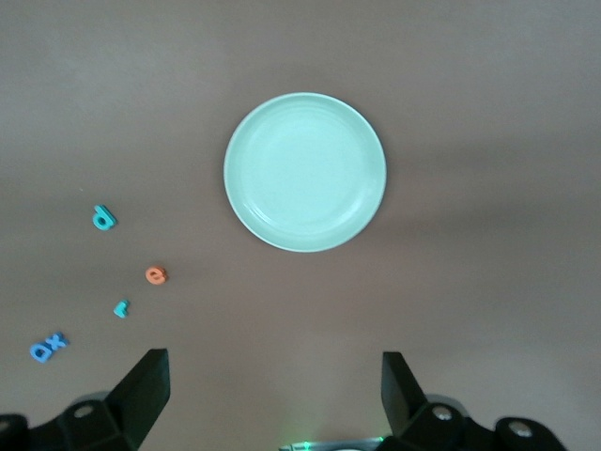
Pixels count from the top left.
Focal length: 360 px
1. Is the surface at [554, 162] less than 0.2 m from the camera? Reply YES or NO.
NO
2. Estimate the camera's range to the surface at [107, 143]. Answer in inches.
That's 18.2 in.
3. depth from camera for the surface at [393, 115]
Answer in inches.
Around 17.5 in.
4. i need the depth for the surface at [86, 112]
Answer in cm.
I'd estimate 44.9 cm.
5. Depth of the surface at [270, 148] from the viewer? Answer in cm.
The surface at [270, 148] sits about 45.6 cm away.
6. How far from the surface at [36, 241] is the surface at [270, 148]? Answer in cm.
Roughly 36.3 cm.
